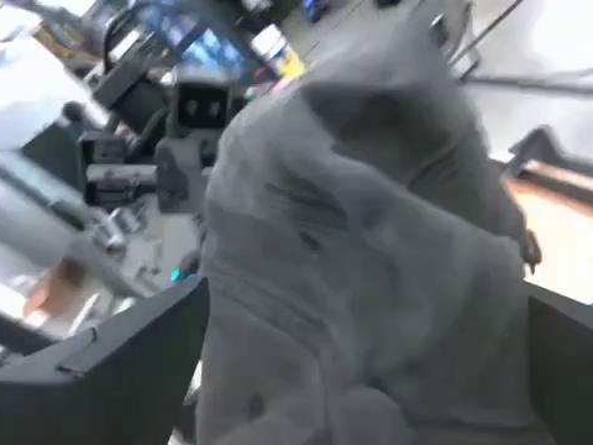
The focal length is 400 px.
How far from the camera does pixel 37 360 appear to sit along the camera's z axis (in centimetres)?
6.2

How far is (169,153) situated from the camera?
309 mm

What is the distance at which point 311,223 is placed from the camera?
0.106 m

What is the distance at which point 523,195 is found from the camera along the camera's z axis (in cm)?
62.0

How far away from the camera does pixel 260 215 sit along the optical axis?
112 millimetres

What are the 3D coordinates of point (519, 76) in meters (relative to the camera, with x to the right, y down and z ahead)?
(1.375, -0.902, 2.392)

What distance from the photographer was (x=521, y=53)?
8.271ft

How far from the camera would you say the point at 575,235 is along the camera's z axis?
0.520m

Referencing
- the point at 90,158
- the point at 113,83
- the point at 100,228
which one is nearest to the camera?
the point at 90,158

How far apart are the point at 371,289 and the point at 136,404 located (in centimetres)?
5.6

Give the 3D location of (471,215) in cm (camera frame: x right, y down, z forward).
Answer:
(4.7, -0.2, 10.5)

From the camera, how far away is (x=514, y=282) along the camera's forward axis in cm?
9.1

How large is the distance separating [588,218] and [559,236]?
4.4 centimetres

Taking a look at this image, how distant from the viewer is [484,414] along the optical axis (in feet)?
0.292

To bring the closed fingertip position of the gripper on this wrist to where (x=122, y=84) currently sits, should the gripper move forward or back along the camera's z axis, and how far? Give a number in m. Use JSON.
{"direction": "forward", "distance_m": 0.254}

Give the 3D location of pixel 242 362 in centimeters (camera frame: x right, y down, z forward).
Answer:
(-1.5, 3.9, 11.3)

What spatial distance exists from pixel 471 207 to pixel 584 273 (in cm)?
49.3

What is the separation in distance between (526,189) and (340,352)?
641mm

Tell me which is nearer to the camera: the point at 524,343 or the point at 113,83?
the point at 524,343

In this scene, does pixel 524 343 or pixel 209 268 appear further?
pixel 209 268

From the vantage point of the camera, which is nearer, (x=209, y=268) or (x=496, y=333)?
(x=496, y=333)

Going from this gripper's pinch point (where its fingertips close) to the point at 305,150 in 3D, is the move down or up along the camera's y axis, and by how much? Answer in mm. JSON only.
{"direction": "up", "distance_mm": 38}

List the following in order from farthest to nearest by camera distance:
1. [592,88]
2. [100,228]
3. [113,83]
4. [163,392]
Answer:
[100,228] → [592,88] → [113,83] → [163,392]

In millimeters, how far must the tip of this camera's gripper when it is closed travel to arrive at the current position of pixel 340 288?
8

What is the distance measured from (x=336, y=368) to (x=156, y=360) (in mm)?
42

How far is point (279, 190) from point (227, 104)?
25.5cm

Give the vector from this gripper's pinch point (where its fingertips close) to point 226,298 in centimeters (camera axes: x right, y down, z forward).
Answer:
(-3.6, 0.3, 1.0)
